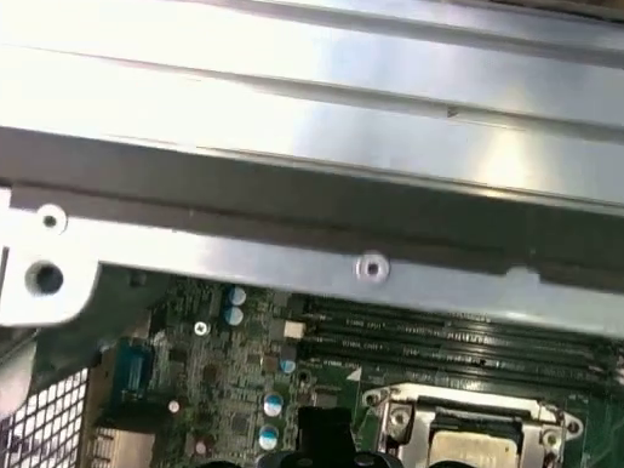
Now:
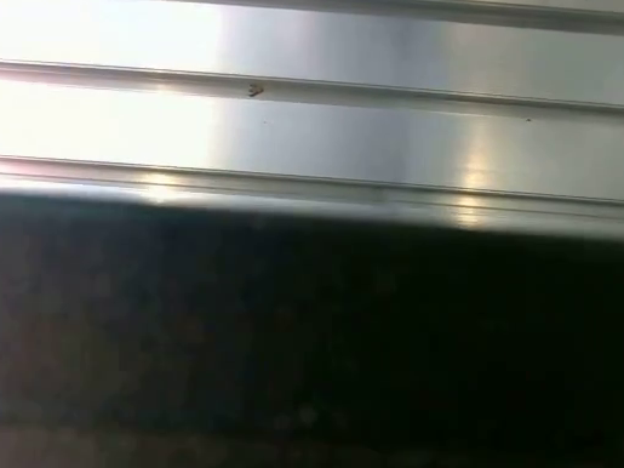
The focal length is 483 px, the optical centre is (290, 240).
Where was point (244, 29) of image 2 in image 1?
[444, 62]
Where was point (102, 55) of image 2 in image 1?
[331, 75]
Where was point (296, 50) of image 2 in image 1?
[486, 83]
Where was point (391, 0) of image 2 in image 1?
[567, 47]
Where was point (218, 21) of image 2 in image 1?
[426, 54]
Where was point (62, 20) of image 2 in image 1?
[300, 44]
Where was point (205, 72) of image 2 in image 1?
[413, 96]
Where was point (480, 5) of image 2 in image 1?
out of view
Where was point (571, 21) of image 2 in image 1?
out of view
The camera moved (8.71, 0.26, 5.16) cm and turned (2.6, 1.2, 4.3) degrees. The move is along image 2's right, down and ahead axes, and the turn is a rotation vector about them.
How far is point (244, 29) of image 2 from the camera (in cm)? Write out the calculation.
Same point in image 1: (444, 62)
Lens distortion: small
Without the rotation = (444, 62) rotated by (-2.6, -1.2, -4.3) degrees = (418, 77)
Parallax in x = 418 - 244 = 174 px
Pixels from centre = 418 - 290 = 128 px
Depth = (focal length * move right - pixels from centre * move ahead) / parallax = (483 * 8.71 - 128 * 5.16) / 174 = (4206.93 - 660.48) / 174 = 3546.45 / 174 = 20.4 cm
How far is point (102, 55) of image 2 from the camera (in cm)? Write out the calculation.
Same point in image 1: (331, 75)
Lens distortion: small
Without the rotation = (331, 75) rotated by (-2.6, -1.2, -4.3) degrees = (309, 97)
Parallax in x = 309 - 102 = 207 px
Pixels from centre = 309 - 290 = 19 px
Depth = (focal length * move right - pixels from centre * move ahead) / parallax = (483 * 8.71 - 19 * 5.16) / 207 = (4206.93 - 98.04) / 207 = 4108.89 / 207 = 19.8 cm
